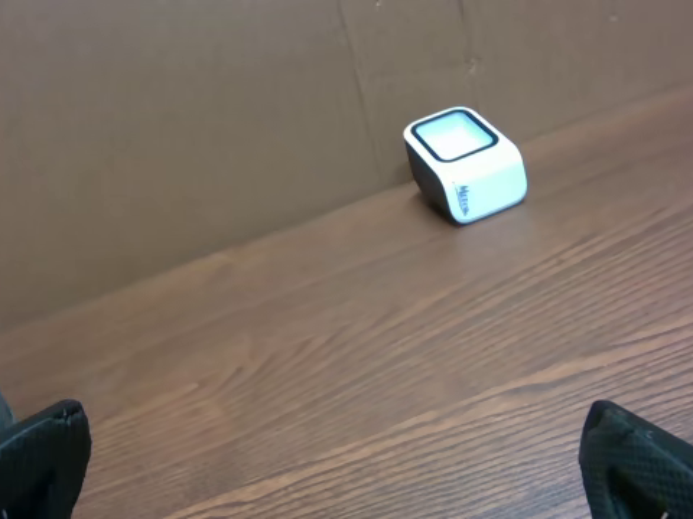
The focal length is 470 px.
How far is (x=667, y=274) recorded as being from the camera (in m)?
0.356

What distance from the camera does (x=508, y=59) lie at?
0.609 metres

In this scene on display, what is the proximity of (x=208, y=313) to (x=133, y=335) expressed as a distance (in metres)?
0.088

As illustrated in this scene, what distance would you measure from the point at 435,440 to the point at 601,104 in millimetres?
577

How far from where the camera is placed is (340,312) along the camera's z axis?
1.411 ft

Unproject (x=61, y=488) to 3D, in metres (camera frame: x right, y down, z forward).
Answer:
(-0.053, 0.043, 0.084)

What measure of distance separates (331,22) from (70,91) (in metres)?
0.313

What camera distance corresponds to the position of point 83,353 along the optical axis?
19.34 inches

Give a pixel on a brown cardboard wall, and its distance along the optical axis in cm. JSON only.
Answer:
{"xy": [152, 130], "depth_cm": 56.0}

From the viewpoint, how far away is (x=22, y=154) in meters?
0.543

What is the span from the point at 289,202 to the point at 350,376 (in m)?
0.332

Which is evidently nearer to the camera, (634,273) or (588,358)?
(588,358)

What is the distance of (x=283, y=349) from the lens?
40.4cm

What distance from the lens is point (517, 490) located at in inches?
9.79

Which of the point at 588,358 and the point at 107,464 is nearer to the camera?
the point at 588,358

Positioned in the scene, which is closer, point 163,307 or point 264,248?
point 163,307

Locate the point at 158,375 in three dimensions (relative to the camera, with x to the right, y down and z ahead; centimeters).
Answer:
(-17.4, 10.7, 42.3)

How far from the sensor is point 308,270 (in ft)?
1.684
